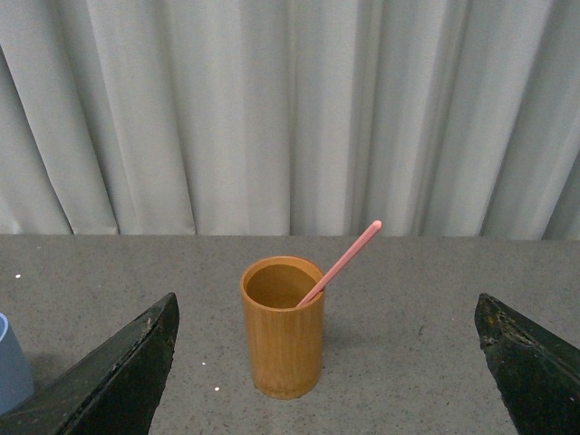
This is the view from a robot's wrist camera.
> How far must the fingertips go to be at the blue cup?
I'd put it at 38.5 cm.
